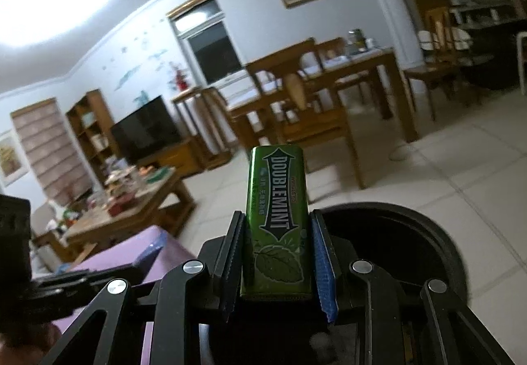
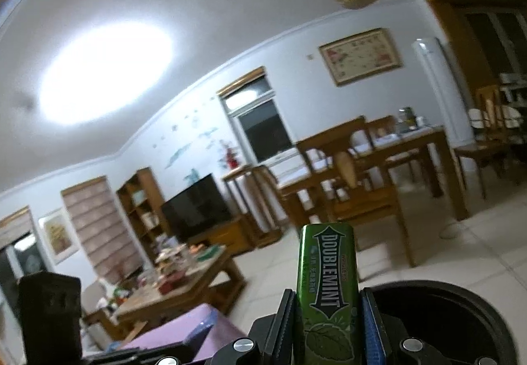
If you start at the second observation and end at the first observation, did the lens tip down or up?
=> Down
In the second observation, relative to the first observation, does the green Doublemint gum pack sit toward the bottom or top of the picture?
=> Bottom
